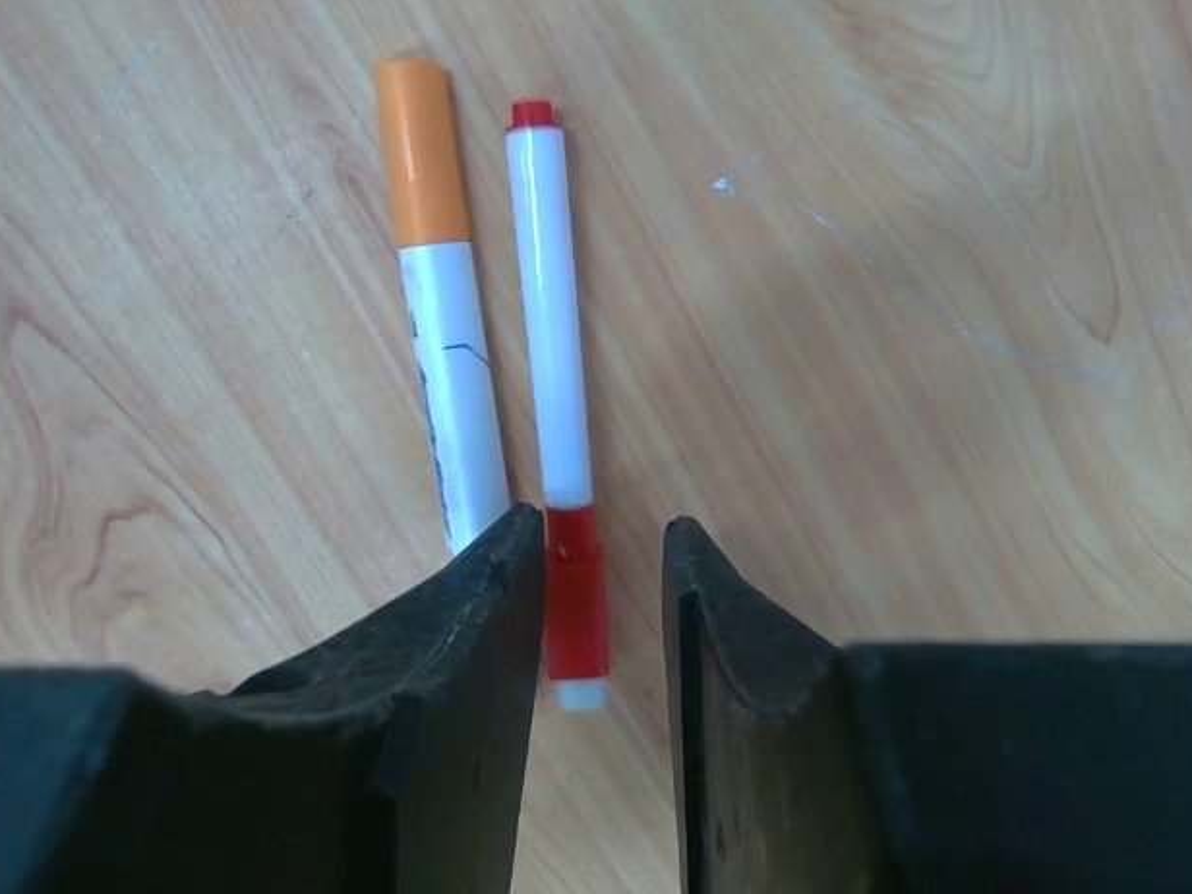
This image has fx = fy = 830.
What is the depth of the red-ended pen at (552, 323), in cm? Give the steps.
Physical size ≈ 11.4 cm
Edges: (535, 102), (583, 709)
Size in the image = √((583 - 535)² + (709 - 102)²) = 609 px
Distance = focal length · physical size / size in the image = 830 · 11.4 / 609 = 15.5 cm
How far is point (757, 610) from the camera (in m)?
0.10
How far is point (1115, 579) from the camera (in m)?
0.17
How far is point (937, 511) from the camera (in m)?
0.17
